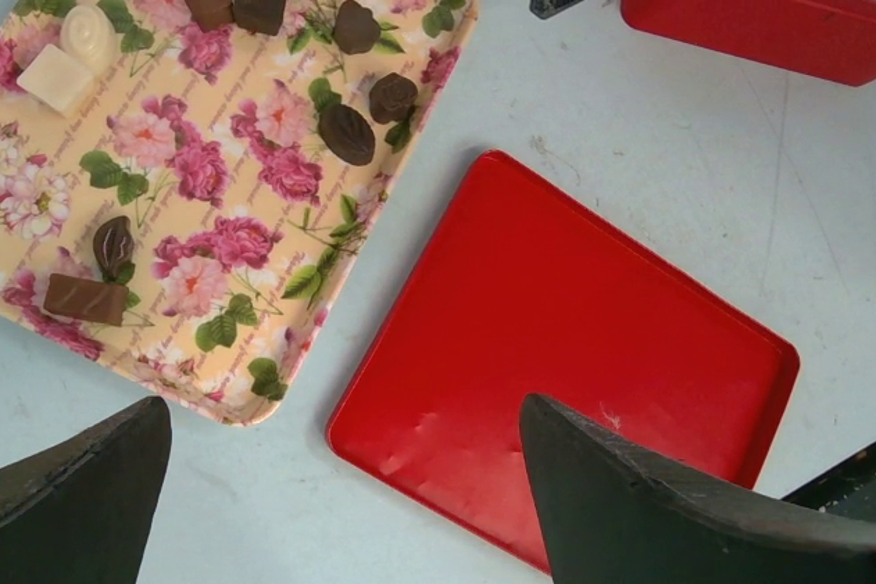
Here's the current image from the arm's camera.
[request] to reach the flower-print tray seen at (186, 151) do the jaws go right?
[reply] No.
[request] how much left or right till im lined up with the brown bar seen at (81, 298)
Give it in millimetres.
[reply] Roughly 132mm to the left.
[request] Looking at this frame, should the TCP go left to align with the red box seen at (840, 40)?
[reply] No.
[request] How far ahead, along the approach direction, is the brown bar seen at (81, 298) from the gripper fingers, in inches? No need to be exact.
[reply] About 5in, forward only.
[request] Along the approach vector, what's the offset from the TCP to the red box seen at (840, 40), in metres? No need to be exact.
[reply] About 0.30m along the axis.
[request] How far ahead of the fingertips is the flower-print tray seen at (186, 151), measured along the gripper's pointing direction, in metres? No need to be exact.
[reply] The flower-print tray seen at (186, 151) is 0.20m ahead.
